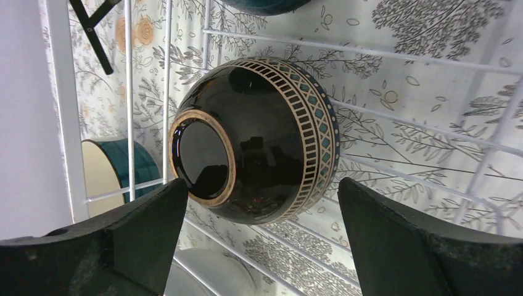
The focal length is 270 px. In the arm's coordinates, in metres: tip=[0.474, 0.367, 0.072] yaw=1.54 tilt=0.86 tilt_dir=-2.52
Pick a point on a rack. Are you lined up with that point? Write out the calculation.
Rack: at (66, 92)
Spot straight below the gripper: (262, 183)
Error right in the image ~ -0.096 m
Error up in the image ~ 0.051 m
Image right, in the arm's axes = (cos(yaw), sin(yaw)) = (cos(1.54), sin(1.54)) = (0.031, 1.000)
Image up, in the arm's axes = (-sin(yaw), cos(yaw)) = (-1.000, 0.031)
Move = error right * image right + error up * image up = -0.096 * (0.031, 1.000) + 0.051 * (-1.000, 0.031) = (-0.054, -0.094) m
New position = tip + move = (0.474, 0.367) + (-0.054, -0.094) = (0.420, 0.273) m
Length of the move = sqrt((-0.054)**2 + (-0.094)**2) = 0.108 m
Lined up (within 0.02 m)? 0.108 >= 0.02, so no
